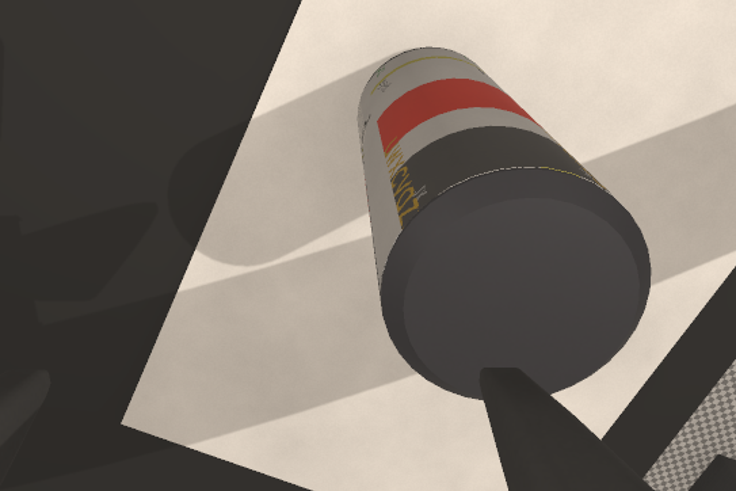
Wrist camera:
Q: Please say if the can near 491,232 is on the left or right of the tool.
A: right
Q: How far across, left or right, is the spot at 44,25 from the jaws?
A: 9.8 centimetres to the left
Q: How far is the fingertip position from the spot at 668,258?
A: 23.5 centimetres
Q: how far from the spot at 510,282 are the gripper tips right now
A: 5.3 centimetres
